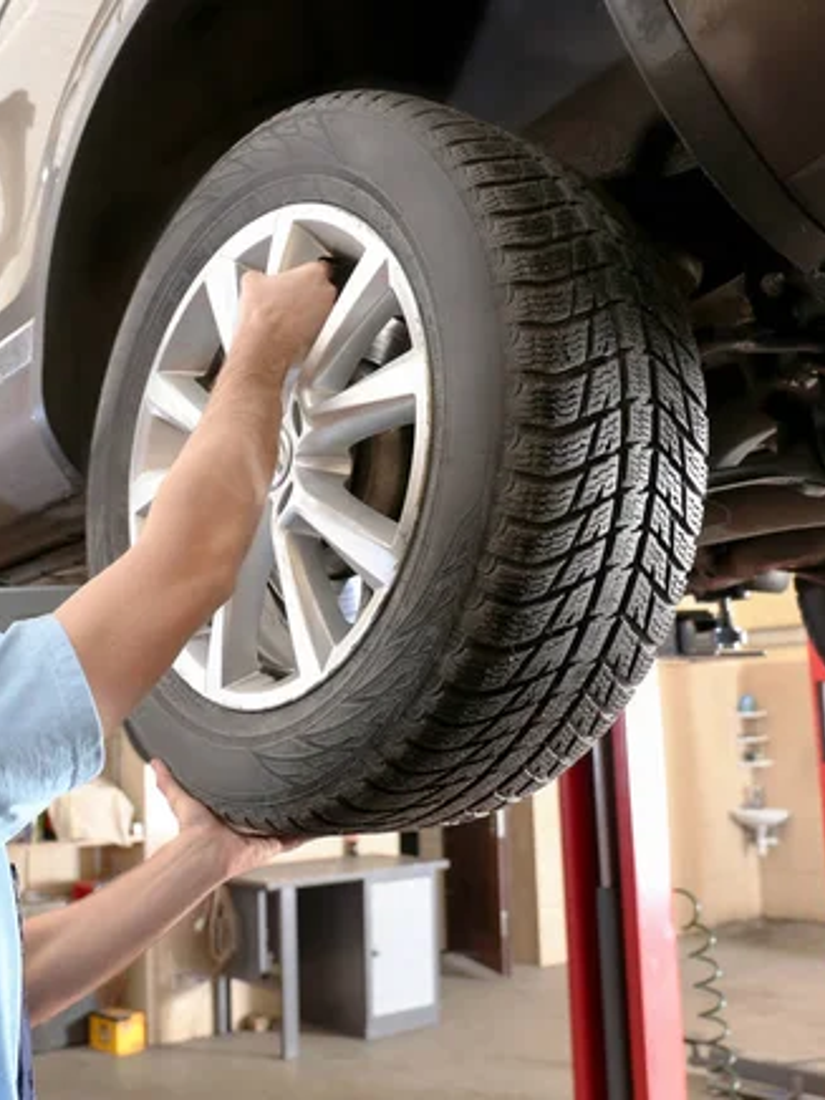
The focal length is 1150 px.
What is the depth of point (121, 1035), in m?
5.062
